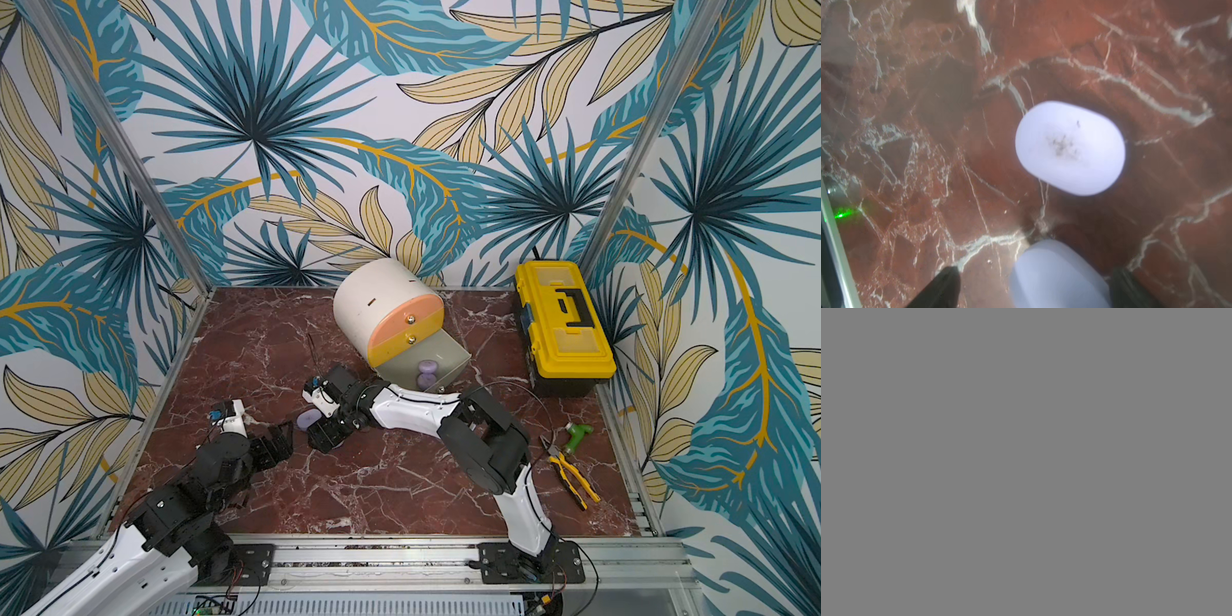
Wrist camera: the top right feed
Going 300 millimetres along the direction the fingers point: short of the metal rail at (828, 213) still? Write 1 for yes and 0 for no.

0

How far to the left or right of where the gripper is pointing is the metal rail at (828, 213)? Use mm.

left by 230 millimetres

